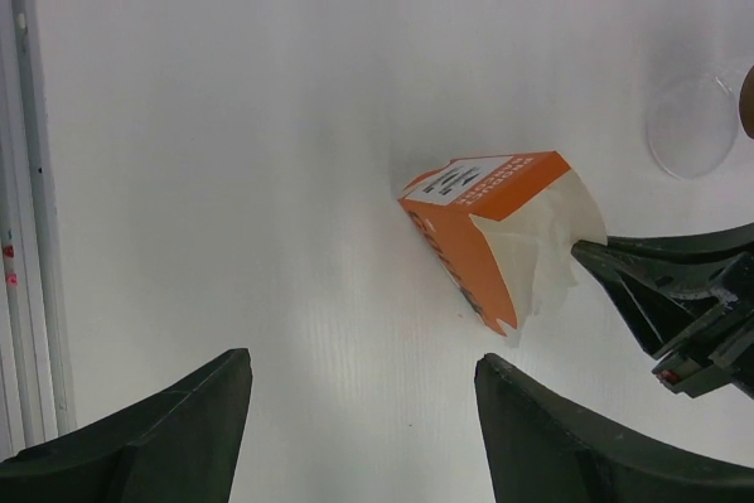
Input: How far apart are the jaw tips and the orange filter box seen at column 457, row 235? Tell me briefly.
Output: Approximately 15.4 centimetres.
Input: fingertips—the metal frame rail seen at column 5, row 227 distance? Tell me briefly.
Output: It measures 34.0 centimetres.
